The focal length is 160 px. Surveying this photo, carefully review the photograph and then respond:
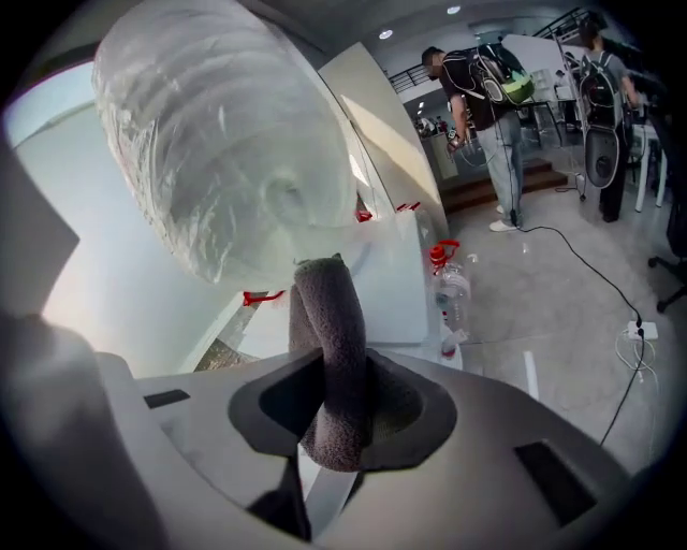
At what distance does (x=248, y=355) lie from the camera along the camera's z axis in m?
0.20

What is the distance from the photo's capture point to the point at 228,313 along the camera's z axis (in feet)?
1.84

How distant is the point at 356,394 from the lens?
0.09m

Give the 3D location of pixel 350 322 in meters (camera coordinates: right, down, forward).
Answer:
(0.003, 0.030, 0.090)

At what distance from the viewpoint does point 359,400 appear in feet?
0.28

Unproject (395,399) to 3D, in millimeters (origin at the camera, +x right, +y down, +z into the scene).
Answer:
(26, 66, 69)

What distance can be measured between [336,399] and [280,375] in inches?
1.75

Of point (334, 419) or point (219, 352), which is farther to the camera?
point (219, 352)

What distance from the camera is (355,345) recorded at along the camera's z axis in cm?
8.9

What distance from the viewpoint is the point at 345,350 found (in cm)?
8.7

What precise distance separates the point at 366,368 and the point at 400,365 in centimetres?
2.4

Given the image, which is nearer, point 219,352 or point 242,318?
point 219,352

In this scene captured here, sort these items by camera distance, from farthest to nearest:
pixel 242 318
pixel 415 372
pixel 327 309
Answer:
pixel 242 318 > pixel 327 309 > pixel 415 372

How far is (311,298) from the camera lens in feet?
0.30

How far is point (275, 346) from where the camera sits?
186 millimetres

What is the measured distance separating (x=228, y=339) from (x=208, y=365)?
0.14 metres

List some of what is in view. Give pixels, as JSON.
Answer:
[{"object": "bottle", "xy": [227, 139]}]

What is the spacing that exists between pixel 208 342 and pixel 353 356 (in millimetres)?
674
